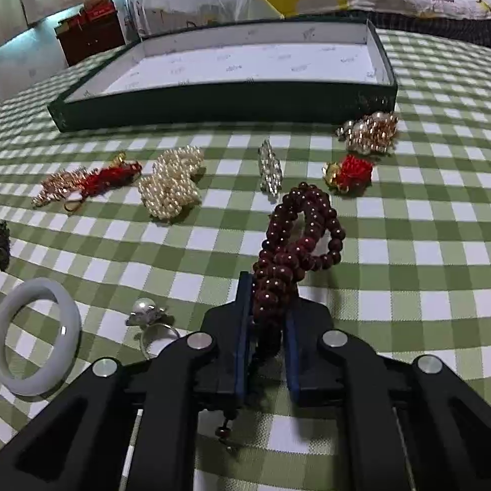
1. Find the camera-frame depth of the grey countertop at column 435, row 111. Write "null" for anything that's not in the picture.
null
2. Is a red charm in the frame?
yes
